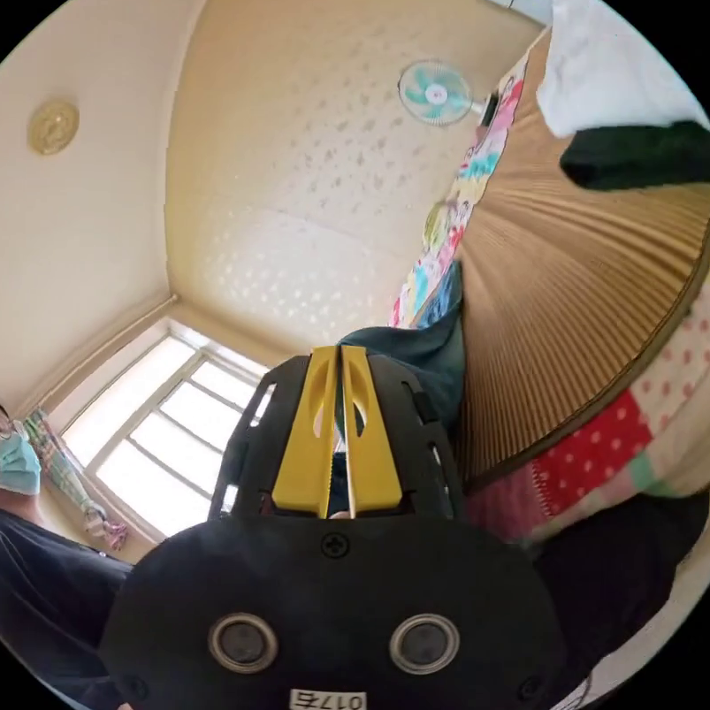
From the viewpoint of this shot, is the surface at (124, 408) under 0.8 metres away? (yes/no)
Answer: No.
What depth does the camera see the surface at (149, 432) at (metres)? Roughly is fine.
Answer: I'd say 1.8 metres.
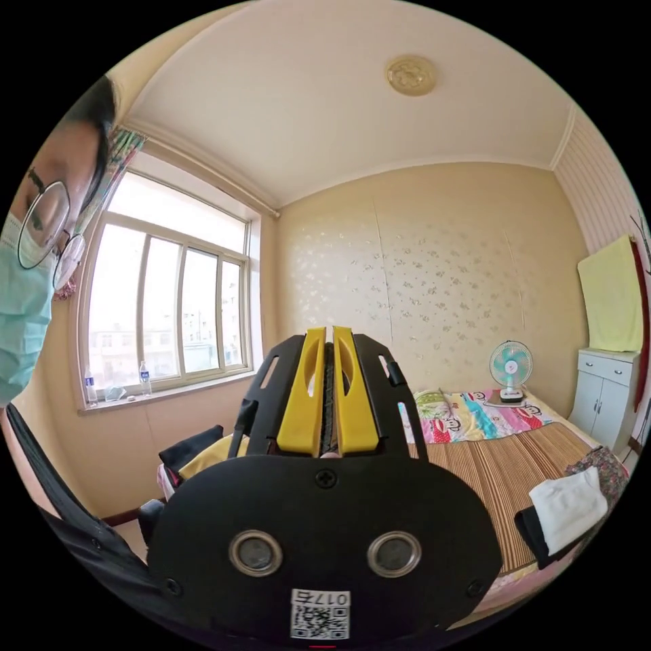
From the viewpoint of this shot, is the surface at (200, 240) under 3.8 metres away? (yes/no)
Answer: Yes.
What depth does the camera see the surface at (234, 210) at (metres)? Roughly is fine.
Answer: I'd say 2.1 metres.
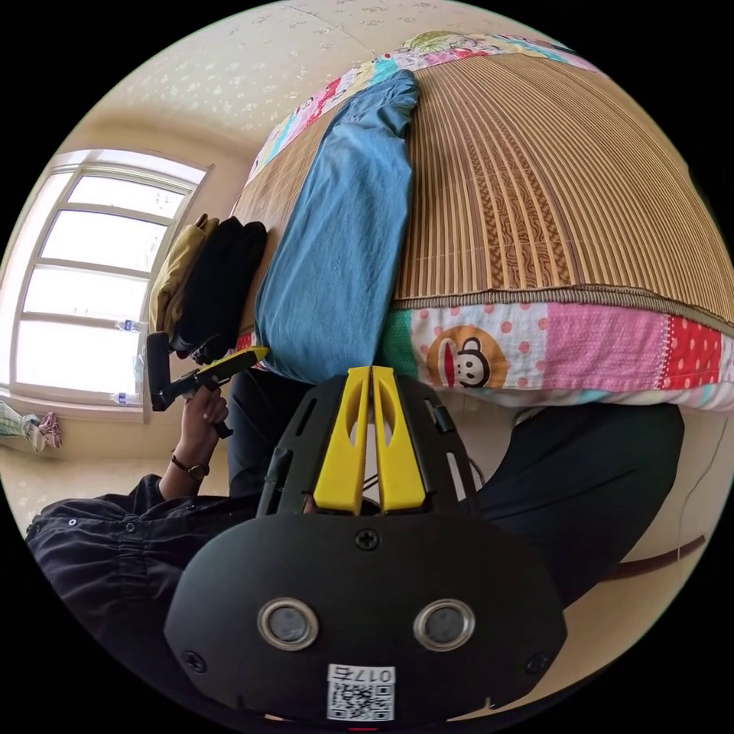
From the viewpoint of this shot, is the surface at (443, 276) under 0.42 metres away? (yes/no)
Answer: Yes.
